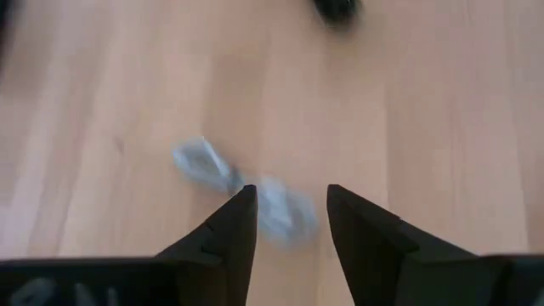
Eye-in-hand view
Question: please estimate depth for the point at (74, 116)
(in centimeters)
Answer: Approx. 21.4 centimeters.

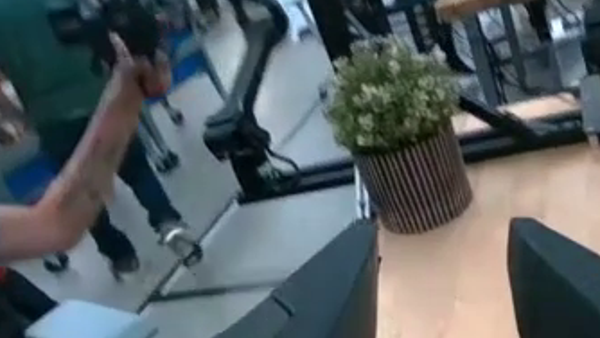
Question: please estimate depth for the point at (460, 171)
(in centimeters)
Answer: Approx. 68.4 centimeters.

